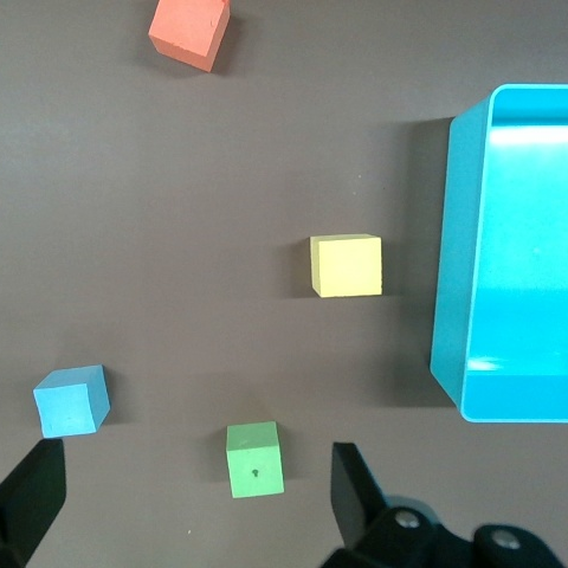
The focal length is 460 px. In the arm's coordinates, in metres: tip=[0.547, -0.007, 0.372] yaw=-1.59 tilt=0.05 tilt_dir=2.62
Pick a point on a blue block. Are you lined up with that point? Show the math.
Blue block: pixel (72, 395)
Spot straight below the gripper: (227, 286)
Offset right in the picture ~ -0.170 m
Offset up in the picture ~ -0.111 m
Picture right, in the arm's axes = (cos(yaw), sin(yaw)) = (cos(-1.59), sin(-1.59)) = (-0.019, -1.000)
Picture up, in the arm's axes = (-sin(yaw), cos(yaw)) = (1.000, -0.019)
Move = offset right * picture right + offset up * picture up = -0.170 * (-0.019, -1.000) + (-0.111) * (1.000, -0.019) = (-0.108, 0.172) m
Goal = tip + move = (0.547, -0.007) + (-0.108, 0.172) = (0.439, 0.165) m
Distance to move = sqrt((-0.108)**2 + 0.172**2) = 0.203 m
Lined up (within 0.02 m)? 0.203 >= 0.02, so no
